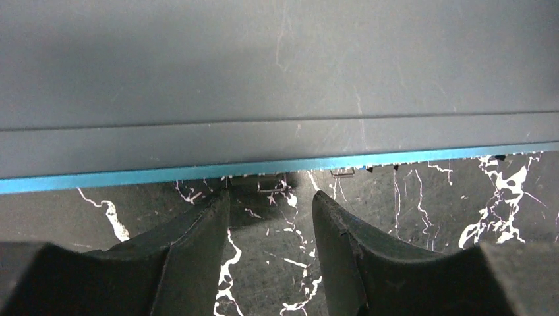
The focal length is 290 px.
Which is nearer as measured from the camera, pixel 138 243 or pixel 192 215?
pixel 138 243

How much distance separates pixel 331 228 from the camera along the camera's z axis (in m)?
0.101

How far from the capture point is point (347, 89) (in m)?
0.107

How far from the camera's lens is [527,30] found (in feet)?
0.389

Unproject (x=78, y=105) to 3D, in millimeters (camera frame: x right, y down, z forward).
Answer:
(-61, -17, 87)

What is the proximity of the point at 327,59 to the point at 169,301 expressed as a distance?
0.089 meters

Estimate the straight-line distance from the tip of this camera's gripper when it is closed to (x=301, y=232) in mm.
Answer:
42

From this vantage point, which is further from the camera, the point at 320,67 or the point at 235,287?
the point at 235,287

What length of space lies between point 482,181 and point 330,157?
0.153 m

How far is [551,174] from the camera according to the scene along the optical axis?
21.6cm

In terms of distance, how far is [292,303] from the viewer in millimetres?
193

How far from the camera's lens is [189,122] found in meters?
0.097

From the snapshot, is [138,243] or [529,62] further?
[529,62]

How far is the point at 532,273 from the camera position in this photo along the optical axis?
0.031m

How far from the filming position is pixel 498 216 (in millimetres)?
216

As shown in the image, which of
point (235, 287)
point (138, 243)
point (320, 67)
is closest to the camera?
point (138, 243)

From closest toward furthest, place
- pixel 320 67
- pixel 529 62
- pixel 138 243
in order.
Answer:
pixel 138 243, pixel 320 67, pixel 529 62

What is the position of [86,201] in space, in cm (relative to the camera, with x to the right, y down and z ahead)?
(-9.2, 2.0, 13.9)

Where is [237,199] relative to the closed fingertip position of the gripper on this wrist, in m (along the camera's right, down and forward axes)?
(-0.018, 0.004, 0.009)

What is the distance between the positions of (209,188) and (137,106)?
2.74 inches

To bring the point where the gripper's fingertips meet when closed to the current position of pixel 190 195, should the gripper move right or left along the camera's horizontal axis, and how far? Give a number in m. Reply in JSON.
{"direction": "left", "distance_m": 0.042}

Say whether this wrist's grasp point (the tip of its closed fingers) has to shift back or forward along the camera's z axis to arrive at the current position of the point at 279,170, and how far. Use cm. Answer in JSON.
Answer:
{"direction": "back", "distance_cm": 3.8}

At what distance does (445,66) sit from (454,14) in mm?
19

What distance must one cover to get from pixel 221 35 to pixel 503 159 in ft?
0.693

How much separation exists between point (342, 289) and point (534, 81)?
130mm

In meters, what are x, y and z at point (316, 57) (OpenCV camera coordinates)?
(0.015, -0.037, 0.101)

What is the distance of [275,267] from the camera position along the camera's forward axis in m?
0.180
